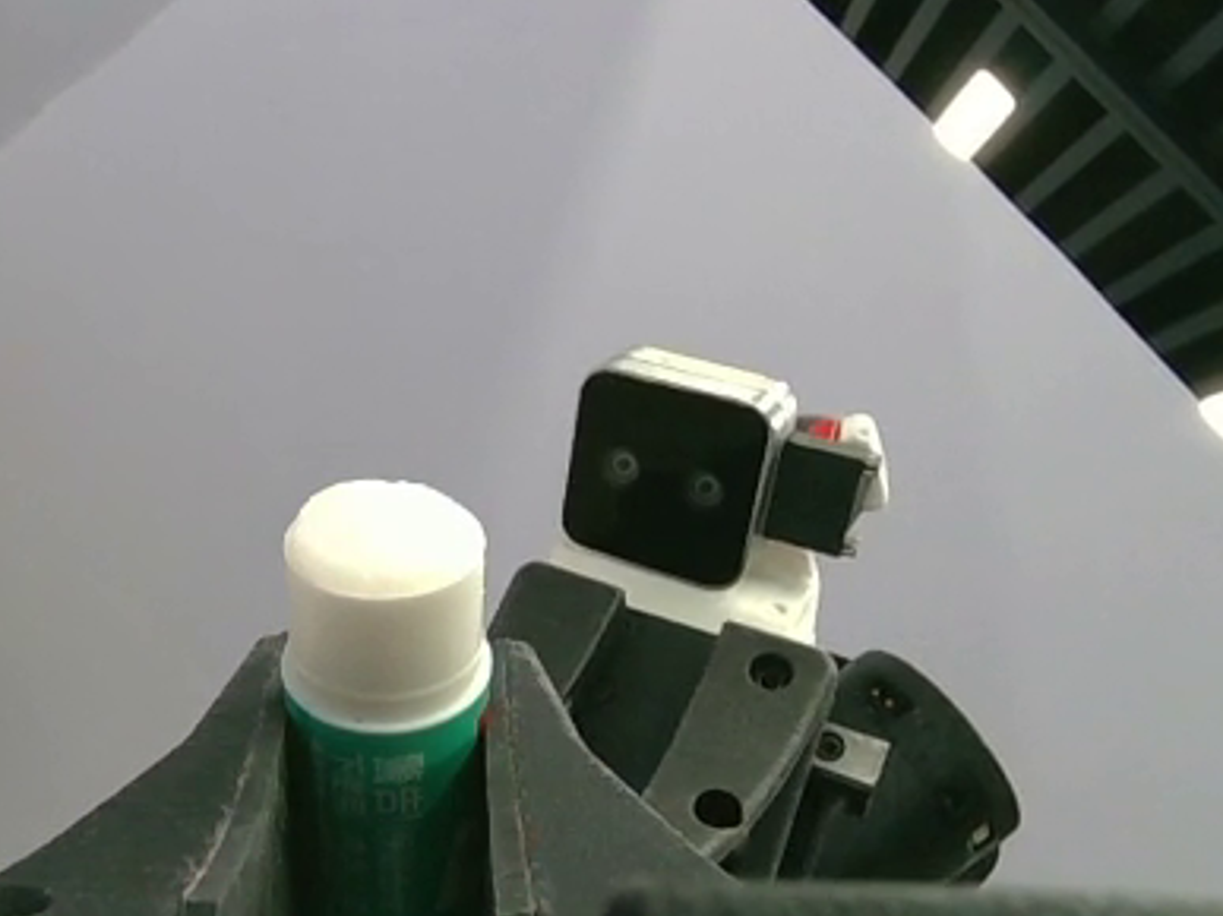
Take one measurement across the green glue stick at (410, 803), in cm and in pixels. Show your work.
True size ≈ 1.4 cm
Endpoints: (292, 803), (481, 803)
Apparent size = 481 - 292 = 189 px
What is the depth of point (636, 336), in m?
0.817
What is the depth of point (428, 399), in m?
0.831
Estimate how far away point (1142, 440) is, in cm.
77.4
